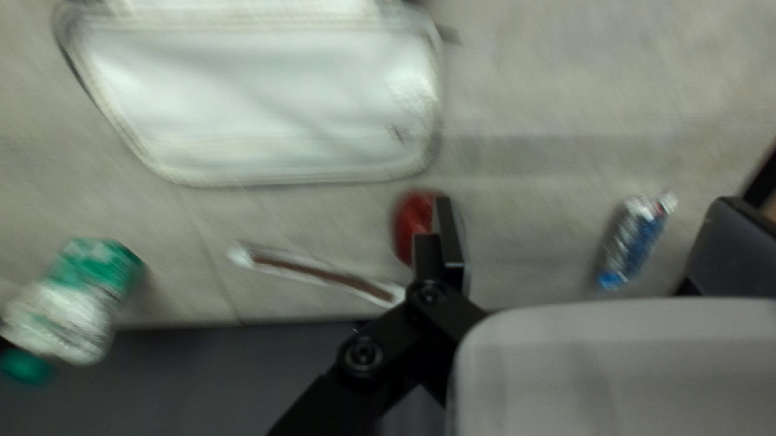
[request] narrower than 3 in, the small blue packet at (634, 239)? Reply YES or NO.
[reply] YES
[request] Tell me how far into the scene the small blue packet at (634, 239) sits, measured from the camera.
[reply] approximately 481 mm
